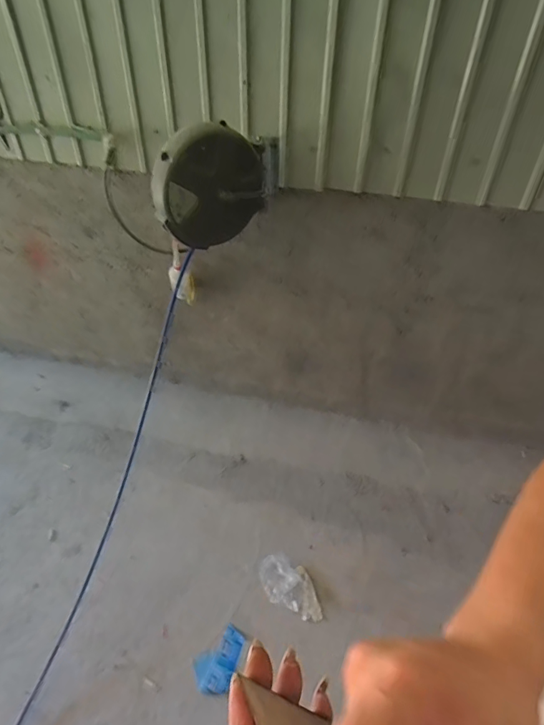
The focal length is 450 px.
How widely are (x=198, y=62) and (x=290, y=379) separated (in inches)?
43.67

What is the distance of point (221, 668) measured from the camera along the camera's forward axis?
1191 mm

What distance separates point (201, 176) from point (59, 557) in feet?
4.032

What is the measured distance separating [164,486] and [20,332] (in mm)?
972

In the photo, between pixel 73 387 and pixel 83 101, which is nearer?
pixel 83 101

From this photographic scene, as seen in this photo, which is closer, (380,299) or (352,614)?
(352,614)

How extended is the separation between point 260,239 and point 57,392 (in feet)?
3.729

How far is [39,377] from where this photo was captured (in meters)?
1.989

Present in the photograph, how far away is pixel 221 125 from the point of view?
1016 millimetres

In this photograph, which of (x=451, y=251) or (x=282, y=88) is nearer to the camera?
(x=282, y=88)

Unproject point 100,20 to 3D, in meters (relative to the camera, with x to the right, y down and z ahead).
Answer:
(-0.418, -0.832, 1.090)

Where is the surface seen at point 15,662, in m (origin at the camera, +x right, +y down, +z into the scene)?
(-0.700, 0.817, 1.221)

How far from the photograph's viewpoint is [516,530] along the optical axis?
309mm

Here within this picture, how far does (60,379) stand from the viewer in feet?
6.445

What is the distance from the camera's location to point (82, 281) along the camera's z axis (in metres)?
1.687

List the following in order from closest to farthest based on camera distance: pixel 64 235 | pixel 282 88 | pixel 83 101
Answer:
pixel 282 88, pixel 83 101, pixel 64 235

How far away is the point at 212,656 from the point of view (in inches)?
47.56

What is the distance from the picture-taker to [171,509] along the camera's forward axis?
5.082ft

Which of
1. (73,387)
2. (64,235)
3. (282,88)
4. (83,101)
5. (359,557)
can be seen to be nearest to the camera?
(282,88)

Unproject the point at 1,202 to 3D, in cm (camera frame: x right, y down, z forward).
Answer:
(-92.2, -54.5, 152.6)

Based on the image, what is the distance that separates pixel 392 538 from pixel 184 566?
26.14 inches

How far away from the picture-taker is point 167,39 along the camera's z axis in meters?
1.086

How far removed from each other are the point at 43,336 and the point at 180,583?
47.47 inches
